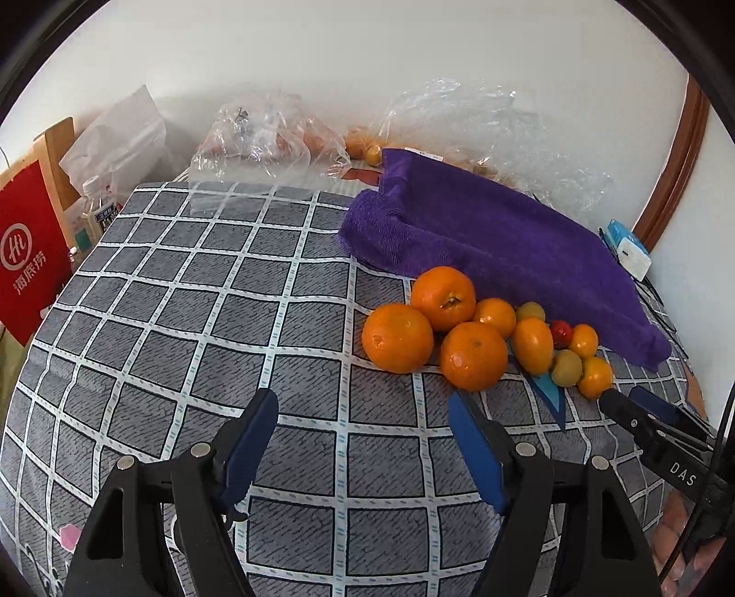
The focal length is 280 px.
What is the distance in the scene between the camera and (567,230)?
0.320 metres

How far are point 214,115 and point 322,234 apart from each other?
41.2 centimetres

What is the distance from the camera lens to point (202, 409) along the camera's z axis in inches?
4.74

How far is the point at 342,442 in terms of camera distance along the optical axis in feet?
0.410

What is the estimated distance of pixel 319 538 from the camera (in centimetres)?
9.2

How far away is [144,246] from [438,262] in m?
0.239

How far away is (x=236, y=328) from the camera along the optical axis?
0.509 feet

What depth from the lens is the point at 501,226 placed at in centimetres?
29.9

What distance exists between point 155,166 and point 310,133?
288 millimetres

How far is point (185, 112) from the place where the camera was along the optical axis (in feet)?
1.140

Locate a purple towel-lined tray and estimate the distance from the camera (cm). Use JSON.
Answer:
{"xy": [495, 229], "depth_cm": 28.9}

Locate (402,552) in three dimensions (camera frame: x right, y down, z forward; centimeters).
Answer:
(1.7, 10.3, 9.2)

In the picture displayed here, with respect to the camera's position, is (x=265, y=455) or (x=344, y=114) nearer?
(x=265, y=455)

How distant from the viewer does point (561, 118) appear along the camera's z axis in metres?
0.324

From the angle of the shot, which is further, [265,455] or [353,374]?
[353,374]

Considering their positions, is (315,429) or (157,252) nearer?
(315,429)

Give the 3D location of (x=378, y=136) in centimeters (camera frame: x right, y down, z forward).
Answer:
(2.2, -26.1, 34.3)

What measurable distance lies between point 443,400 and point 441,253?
0.102 metres

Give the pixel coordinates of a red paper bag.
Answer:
(27,257)
